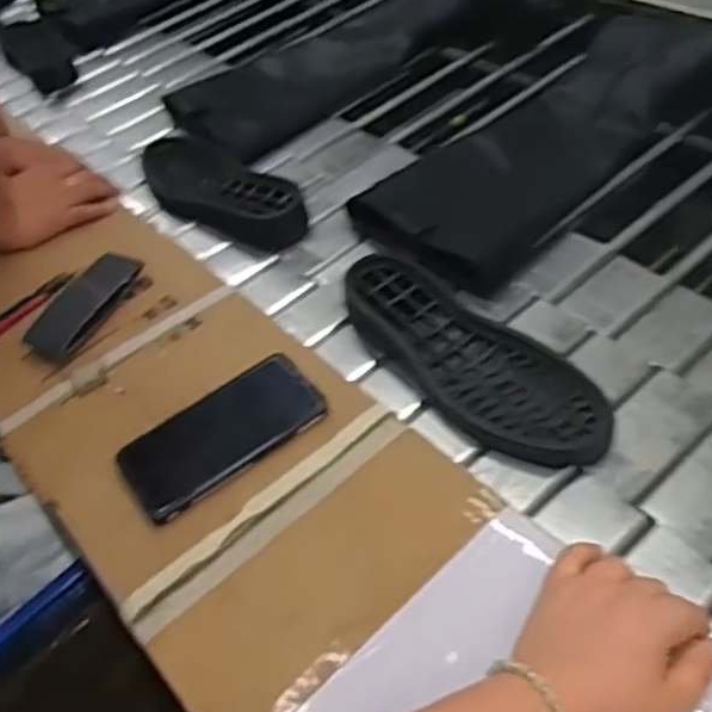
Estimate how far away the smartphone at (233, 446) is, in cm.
64.4
